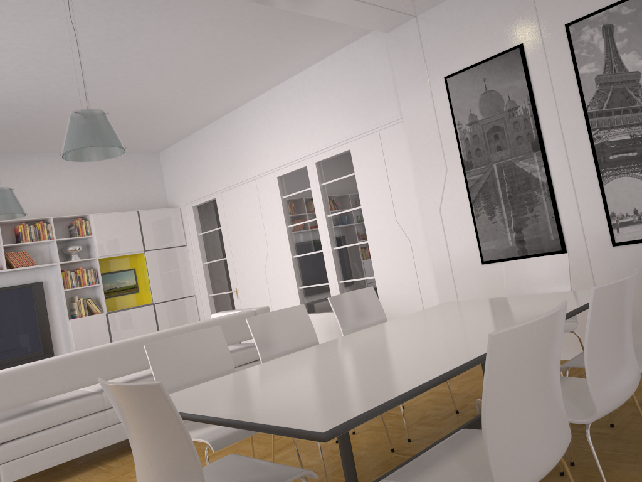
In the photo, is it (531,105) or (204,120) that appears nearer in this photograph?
(531,105)

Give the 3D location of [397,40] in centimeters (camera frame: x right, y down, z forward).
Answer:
(76, -188, 555)

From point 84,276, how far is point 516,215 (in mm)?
6095

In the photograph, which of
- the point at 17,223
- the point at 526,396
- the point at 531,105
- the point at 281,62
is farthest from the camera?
the point at 17,223

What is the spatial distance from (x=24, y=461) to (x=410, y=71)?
4.59m

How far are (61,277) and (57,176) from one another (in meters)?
1.60

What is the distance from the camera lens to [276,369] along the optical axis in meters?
2.62

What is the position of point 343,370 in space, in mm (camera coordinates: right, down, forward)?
(93, 589, 2321)

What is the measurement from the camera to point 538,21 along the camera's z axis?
454 cm

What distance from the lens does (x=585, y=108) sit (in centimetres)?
433

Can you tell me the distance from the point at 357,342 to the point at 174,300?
6.42 meters

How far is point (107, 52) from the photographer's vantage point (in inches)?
208

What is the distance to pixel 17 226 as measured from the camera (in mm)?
7558

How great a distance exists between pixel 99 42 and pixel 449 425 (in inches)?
172

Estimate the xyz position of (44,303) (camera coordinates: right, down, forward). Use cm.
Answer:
(-385, 103, 774)

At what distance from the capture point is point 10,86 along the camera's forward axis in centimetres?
566

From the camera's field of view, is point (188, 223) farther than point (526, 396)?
Yes

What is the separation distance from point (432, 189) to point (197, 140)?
450 cm

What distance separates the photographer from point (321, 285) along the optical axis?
275 inches

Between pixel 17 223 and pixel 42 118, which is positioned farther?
pixel 17 223

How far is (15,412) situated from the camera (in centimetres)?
401

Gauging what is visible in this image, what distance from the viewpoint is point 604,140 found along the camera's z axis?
4243mm

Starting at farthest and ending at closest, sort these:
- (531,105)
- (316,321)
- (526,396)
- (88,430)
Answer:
(316,321) > (531,105) > (88,430) > (526,396)
